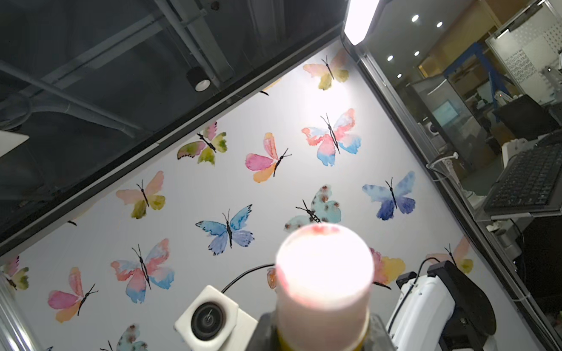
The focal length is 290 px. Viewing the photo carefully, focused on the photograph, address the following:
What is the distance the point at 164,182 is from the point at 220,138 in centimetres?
16.6

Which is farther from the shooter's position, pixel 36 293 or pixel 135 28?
pixel 135 28

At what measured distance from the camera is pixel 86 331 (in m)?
0.723

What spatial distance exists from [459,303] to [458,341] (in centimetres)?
4.7

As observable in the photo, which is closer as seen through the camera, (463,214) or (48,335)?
(463,214)

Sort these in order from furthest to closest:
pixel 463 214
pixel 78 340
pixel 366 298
pixel 78 340 > pixel 463 214 > pixel 366 298

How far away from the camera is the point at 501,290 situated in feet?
2.201

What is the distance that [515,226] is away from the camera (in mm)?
653

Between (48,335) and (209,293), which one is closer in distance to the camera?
(209,293)

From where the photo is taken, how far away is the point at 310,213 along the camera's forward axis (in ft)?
2.343

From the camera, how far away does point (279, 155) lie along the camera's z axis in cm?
72.6

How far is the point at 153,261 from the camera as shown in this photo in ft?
2.372

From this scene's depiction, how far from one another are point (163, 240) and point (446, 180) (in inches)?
27.83

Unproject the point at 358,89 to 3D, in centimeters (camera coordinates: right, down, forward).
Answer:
(20.7, -21.3, 73.0)

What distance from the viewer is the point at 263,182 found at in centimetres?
72.3

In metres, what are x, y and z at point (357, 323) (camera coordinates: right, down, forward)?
(0.018, 0.031, 0.064)

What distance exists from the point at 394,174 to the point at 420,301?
1.328 feet

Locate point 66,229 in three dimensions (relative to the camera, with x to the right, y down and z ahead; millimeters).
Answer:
(-493, 116, 738)

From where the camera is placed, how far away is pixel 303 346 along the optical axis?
0.218 ft

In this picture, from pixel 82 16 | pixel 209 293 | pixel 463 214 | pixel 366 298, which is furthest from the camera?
pixel 82 16

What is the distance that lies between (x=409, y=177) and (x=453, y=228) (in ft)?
0.547

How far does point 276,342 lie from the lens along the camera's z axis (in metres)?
0.073

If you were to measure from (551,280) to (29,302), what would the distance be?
52.47 inches
